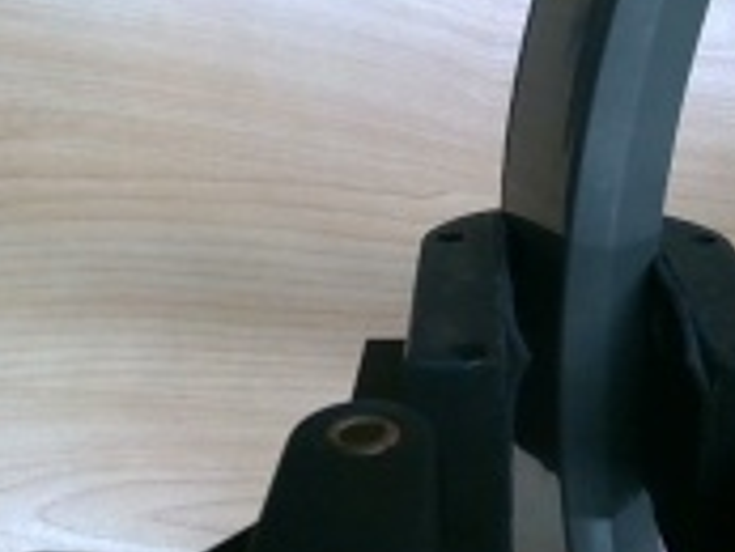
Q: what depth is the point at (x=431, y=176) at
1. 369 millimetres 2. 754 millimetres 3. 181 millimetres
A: 1
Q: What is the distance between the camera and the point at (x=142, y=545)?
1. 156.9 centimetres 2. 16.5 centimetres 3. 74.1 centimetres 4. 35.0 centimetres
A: 4
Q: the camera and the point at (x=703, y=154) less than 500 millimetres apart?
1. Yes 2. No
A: 1
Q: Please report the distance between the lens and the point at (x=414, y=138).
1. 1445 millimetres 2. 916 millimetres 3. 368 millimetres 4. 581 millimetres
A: 3
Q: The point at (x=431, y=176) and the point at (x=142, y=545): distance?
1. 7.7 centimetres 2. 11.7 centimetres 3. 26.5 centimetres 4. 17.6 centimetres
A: 4
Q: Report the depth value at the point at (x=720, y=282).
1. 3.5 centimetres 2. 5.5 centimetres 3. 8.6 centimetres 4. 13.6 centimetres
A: 3
